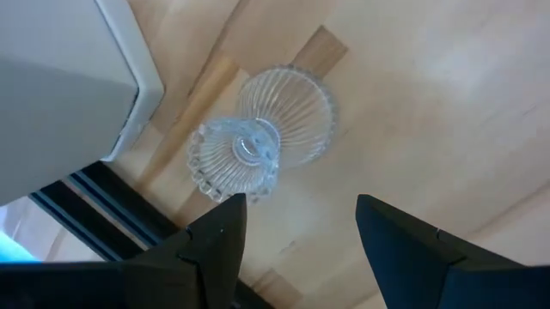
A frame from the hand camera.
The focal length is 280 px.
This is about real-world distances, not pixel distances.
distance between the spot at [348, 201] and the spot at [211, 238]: 169 mm
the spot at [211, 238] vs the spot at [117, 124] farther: The spot at [117, 124]
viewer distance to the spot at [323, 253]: 243 mm
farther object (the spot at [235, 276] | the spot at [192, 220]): The spot at [192, 220]
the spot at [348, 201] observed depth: 220 mm
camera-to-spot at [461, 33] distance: 166 mm
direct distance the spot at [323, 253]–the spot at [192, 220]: 126 mm
